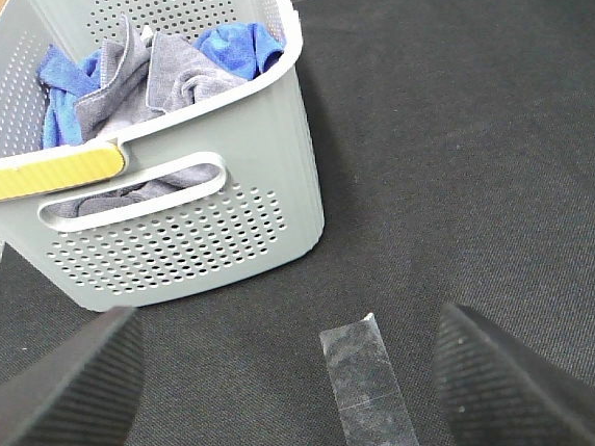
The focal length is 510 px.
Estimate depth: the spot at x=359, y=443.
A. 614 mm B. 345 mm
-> B
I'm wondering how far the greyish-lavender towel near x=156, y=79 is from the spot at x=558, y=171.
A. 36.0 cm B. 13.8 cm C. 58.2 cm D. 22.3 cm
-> A
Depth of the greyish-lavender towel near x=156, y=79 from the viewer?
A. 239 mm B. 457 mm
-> B
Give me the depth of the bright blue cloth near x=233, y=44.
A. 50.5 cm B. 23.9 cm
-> A
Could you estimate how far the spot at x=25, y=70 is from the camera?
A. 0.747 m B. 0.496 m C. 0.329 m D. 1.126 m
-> B
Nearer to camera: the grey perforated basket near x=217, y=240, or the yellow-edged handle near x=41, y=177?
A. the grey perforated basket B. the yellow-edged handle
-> B
